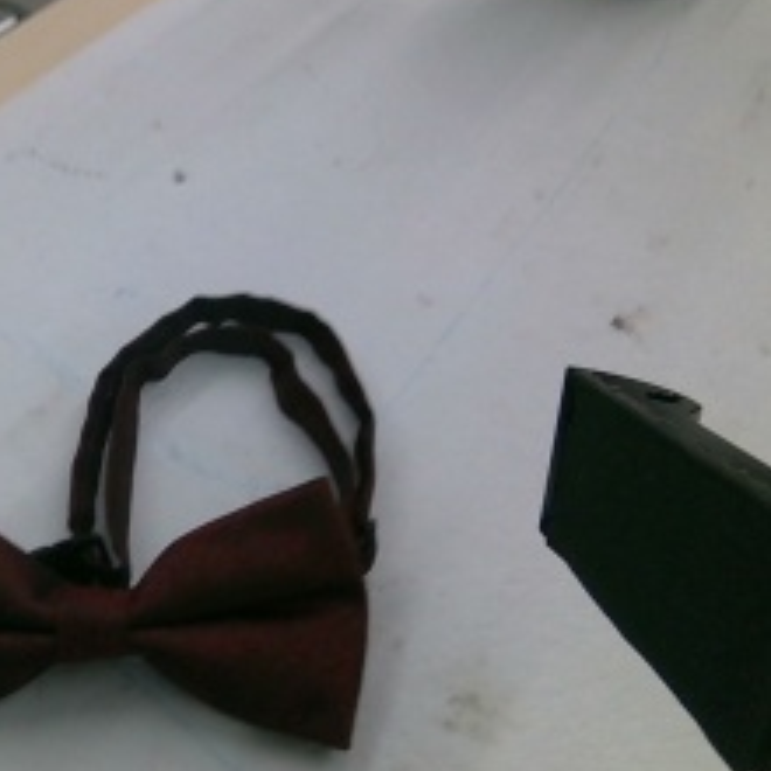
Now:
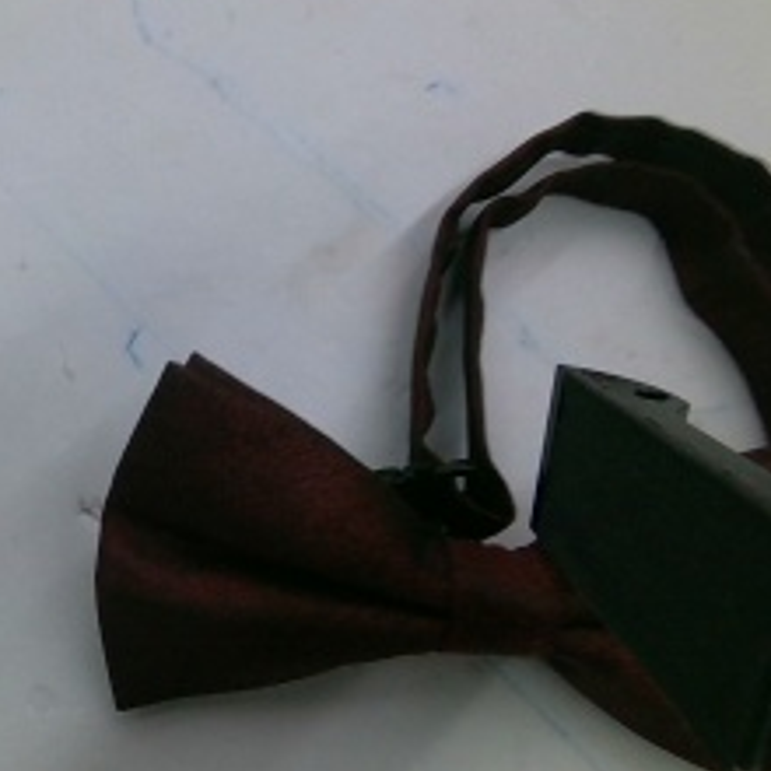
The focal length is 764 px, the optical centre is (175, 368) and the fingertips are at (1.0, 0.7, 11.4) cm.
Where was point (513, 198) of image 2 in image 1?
[154, 357]
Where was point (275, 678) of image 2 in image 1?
out of view
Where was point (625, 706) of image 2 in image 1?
[218, 691]
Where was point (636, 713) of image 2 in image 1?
[231, 697]
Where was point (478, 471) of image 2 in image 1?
[94, 540]
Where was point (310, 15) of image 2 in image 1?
[39, 258]
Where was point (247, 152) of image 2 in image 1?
out of view
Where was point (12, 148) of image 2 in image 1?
out of view
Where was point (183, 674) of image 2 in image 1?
out of view
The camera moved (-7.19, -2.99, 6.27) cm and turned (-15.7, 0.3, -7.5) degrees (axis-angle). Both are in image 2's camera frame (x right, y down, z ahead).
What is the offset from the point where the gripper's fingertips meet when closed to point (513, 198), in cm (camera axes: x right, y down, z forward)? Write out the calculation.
In image 1: (154, 357)
Lens distortion: small
With the camera's turn undone = (154, 357) rotated by (15.7, -0.3, 7.5) degrees = (165, 139)
Shift in x = 165 - 513 = -348 px
Pixels from centre = 165 - 175 = -10 px
Depth = (focal length * move right - pixels from centre * move ahead) / shift = (764 * (-7.19) - (-10) * 6.27) / (-348) = (-5493.16 - (-62.7)) / (-348) = -5430.46 / (-348) = 15.6 cm
Right of the camera = (x - centre x) * depth / focal length = (513 - 175) * 15.6 / 764 = 6.9 cm
Down from the camera = (y - centre y) * depth / focal length = (198 - 368) * 15.6 / 764 = -3.5 cm
From the fingertips = (right, down, depth) - fingertips = (6.9, -3.5, 15.6) - (1.0, 0.7, 11.4) = (5.9, -4.2, 4.2) cm
Is that point where the fingertips would close? no
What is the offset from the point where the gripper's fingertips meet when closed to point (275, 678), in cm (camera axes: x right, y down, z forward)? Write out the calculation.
In image 1: out of view, so can't triangulate
Estimated depth ~ 12.4 cm
Right of the camera = (x - centre x) * depth / focal length = (275 - 175) * 12.4 / 764 = 1.6 cm
Down from the camera = (y - centre y) * depth / focal length = (678 - 368) * 12.4 / 764 = 5.0 cm
From the fingertips = (right, down, depth) - fingertips = (1.6, 5.0, 12.4) - (1.0, 0.7, 11.4) = (0.6, 4.3, 1.0) cm
Is that point where the fingertips would close? no
